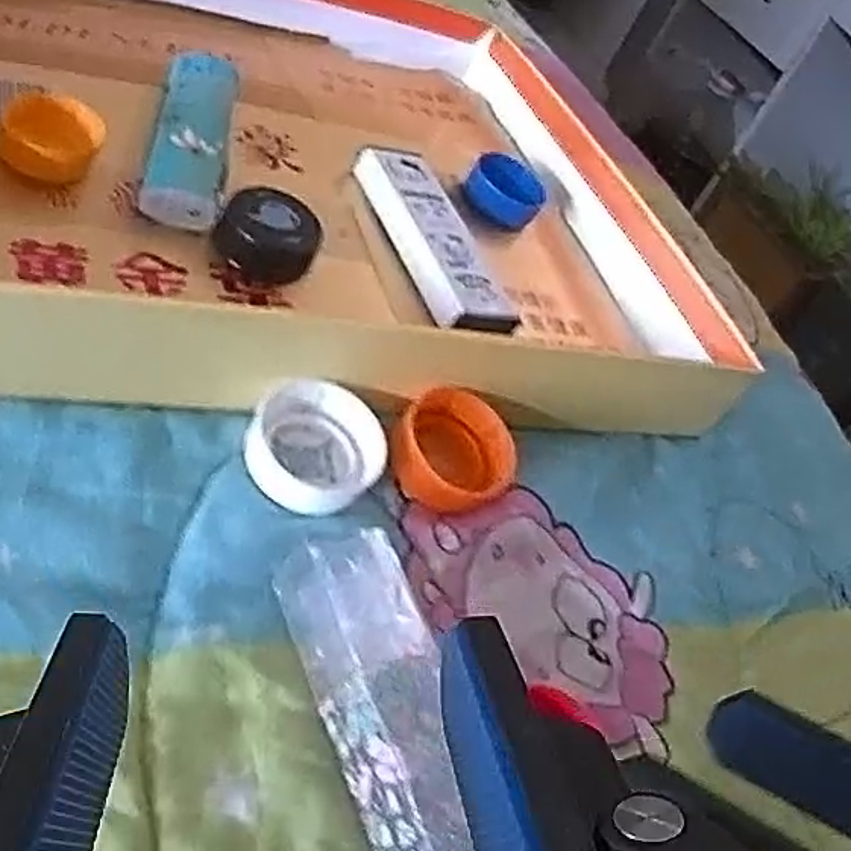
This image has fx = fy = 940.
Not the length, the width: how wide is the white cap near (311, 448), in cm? 3.1 centimeters
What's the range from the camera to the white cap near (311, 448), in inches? 8.5 inches
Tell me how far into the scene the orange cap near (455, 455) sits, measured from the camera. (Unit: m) 0.236 meters
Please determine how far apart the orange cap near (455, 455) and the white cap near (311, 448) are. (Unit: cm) 4.2 centimeters
